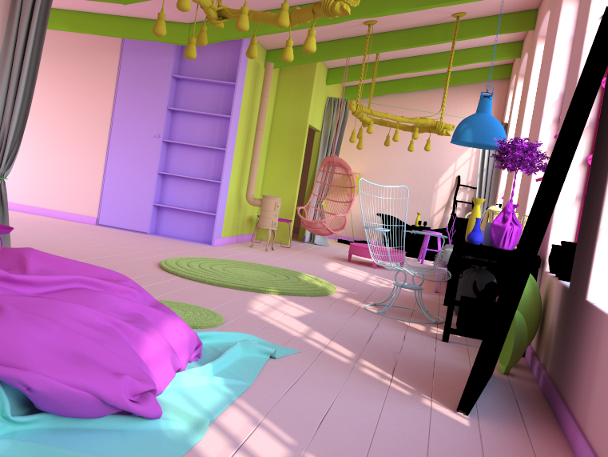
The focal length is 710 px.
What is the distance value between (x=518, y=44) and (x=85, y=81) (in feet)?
23.9

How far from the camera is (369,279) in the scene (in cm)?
916

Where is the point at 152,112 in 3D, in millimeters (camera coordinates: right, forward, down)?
(-2206, 10248, -1683)

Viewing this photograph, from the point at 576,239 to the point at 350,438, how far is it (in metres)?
3.20

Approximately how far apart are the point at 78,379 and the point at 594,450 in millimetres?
2263

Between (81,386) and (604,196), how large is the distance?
2.87 m

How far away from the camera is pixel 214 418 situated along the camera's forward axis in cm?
316

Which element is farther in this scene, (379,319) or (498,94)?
(498,94)

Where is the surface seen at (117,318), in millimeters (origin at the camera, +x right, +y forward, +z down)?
(-879, 3323, 421)

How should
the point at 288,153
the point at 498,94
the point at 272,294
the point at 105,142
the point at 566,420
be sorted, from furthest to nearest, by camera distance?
the point at 498,94
the point at 288,153
the point at 105,142
the point at 272,294
the point at 566,420

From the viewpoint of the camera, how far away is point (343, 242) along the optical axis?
14584 mm

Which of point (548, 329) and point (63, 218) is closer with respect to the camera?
point (548, 329)

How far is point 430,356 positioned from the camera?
5.15 m

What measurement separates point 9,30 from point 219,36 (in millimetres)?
3865

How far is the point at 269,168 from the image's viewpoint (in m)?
12.2

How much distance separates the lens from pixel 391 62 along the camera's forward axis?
12.8 m

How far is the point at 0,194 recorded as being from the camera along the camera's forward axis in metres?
5.73

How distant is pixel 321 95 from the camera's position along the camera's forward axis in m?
12.8

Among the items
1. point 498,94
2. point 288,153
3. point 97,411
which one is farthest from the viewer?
point 498,94

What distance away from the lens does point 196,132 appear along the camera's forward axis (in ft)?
34.1

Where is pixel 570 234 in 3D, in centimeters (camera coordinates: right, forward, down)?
(210, 562, 5)

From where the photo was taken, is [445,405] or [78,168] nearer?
[445,405]

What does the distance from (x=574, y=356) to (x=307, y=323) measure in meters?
2.23
